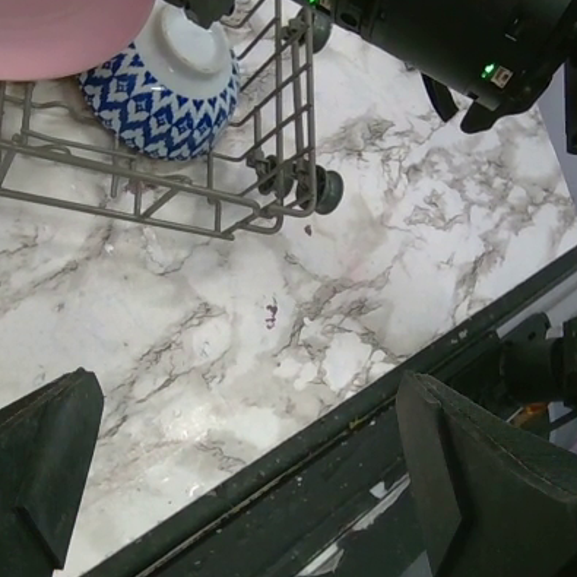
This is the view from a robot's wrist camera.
| range to the blue-white bowl at <162, 95> from gripper tips | 26.0 cm |
| the pink plate at <16, 19> left-right relation to gripper | Left |
| range to the rack at <260, 180> from gripper tips | 28.9 cm |
| fingertip approach distance the pink plate at <16, 19> | 23.6 cm |
